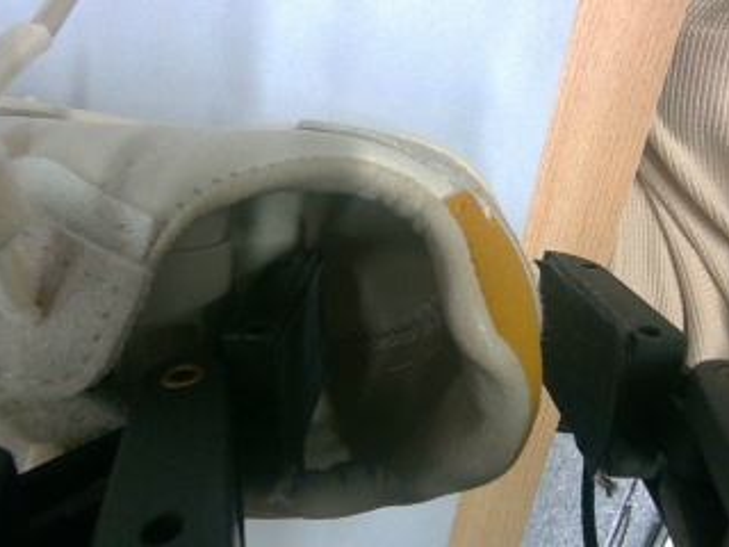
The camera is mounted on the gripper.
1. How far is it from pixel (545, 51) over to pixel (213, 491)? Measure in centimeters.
11.2cm.
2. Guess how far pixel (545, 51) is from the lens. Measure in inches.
4.4in.
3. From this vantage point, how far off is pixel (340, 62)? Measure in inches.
4.3in.
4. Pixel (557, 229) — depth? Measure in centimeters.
14.8cm.
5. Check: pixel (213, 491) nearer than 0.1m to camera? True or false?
True.
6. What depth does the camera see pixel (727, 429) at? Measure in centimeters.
5.8cm.
